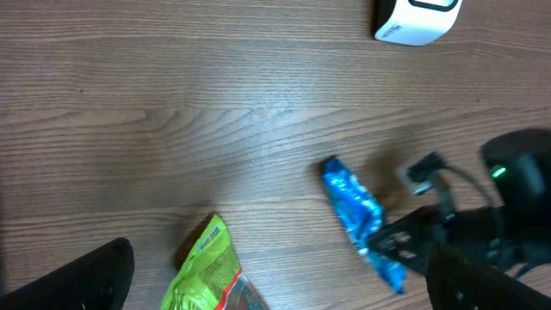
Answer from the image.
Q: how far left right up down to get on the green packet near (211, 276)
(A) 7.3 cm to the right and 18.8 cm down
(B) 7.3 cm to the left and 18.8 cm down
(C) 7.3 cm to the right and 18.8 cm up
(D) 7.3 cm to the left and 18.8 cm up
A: (B)
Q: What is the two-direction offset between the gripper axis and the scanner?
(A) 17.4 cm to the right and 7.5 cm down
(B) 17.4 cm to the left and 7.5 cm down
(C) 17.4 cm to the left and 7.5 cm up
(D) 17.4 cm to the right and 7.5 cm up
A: (D)
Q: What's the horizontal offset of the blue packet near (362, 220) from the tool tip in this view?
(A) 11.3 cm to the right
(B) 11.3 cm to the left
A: (A)
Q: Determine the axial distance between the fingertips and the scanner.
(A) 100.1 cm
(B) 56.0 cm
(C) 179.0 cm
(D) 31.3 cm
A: (D)
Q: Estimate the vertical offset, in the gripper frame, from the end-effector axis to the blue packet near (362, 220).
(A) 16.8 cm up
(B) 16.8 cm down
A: (B)
